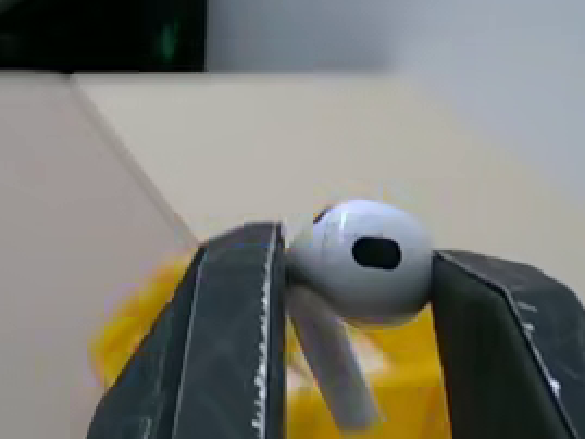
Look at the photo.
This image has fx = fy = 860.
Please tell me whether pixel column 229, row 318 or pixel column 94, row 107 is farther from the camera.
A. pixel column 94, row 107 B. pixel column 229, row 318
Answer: A. pixel column 94, row 107
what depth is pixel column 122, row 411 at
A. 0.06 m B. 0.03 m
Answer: A. 0.06 m
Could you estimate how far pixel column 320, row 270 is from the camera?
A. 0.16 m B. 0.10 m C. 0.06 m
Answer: B. 0.10 m
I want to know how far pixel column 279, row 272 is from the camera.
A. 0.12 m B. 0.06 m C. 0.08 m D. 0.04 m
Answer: C. 0.08 m
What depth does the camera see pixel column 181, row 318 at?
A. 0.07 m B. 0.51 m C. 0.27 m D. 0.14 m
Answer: A. 0.07 m
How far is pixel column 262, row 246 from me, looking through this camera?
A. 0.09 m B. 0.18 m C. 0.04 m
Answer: A. 0.09 m
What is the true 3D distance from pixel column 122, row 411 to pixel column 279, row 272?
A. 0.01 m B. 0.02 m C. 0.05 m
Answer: B. 0.02 m
